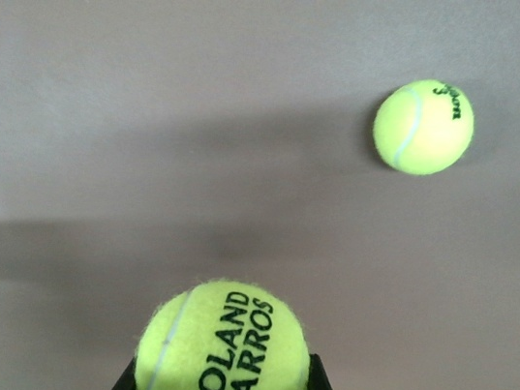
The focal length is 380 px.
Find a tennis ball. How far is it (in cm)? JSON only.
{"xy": [222, 358], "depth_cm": 11.3}
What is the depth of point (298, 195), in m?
0.352
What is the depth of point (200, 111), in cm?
34.7
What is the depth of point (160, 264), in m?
0.412
